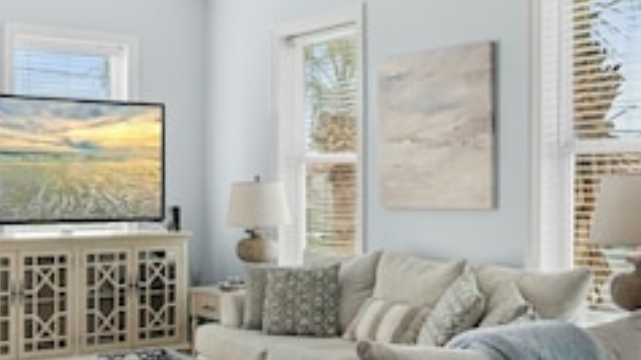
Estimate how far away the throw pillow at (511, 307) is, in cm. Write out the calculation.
Endpoints: (479, 323), (535, 312)
True size ~ 24.7 cm
Size in the image = sqrt((535 - 479)**2 + (323 - 312)**2) = 57 px
Focal length ~ 920 px
Distance = focal length * true size / size in the image = 920 * 24.7 / 57 = 398.7 cm
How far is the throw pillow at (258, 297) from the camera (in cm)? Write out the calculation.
Endpoints: (263, 264), (262, 330)
True size ~ 36.8 cm
Size in the image = sqrt((263 - 262)**2 + (330 - 264)**2) = 66 px
Distance = focal length * true size / size in the image = 920 * 36.8 / 66 = 513.0 cm
